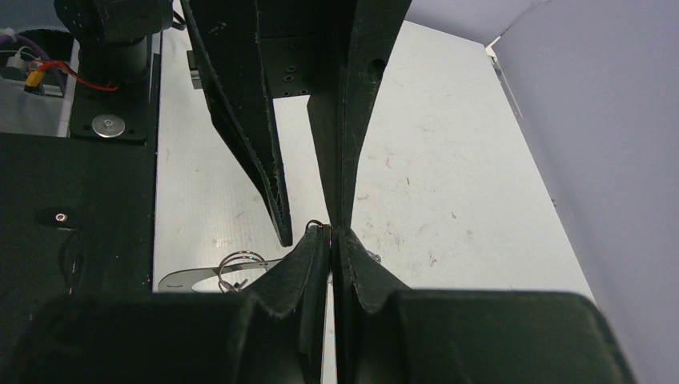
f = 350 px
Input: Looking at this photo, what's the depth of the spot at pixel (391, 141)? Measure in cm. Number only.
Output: 56
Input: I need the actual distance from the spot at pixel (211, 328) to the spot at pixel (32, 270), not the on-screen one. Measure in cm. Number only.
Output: 36
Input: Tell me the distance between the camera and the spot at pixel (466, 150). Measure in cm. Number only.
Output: 63
